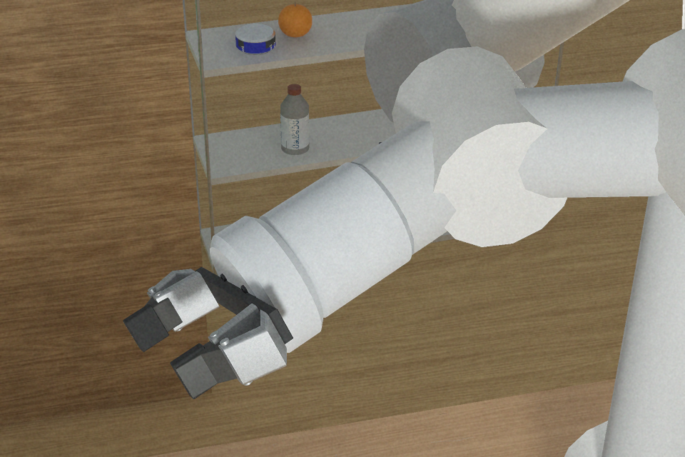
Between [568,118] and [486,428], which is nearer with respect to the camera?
[568,118]

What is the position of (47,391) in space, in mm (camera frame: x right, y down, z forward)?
(-586, 324, 2288)

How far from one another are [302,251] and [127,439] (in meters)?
1.81

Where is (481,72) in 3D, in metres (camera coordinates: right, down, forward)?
(0.076, -0.085, 0.631)

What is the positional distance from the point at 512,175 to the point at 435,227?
0.160ft

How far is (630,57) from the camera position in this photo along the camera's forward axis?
3641 mm

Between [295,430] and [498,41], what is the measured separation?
167.2 cm

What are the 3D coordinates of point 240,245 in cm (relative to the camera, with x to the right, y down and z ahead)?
(-5.1, 0.8, 57.5)

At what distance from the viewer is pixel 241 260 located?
1.871 ft

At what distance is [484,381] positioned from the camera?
2.44 meters

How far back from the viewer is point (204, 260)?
2.76 m

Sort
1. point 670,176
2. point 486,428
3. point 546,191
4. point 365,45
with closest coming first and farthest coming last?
1. point 670,176
2. point 546,191
3. point 365,45
4. point 486,428

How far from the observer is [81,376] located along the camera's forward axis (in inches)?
90.02

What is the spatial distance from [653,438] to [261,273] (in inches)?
10.38

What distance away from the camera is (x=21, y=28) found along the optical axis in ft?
6.04

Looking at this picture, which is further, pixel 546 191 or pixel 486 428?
pixel 486 428

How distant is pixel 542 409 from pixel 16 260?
1.28 m

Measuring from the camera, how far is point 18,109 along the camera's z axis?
1.92 meters

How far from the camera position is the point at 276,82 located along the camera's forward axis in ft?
11.42

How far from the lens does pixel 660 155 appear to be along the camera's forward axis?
56.3cm

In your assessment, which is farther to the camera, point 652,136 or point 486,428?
point 486,428

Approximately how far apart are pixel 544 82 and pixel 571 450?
9.324ft

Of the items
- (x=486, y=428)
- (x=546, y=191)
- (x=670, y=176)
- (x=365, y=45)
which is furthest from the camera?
(x=486, y=428)
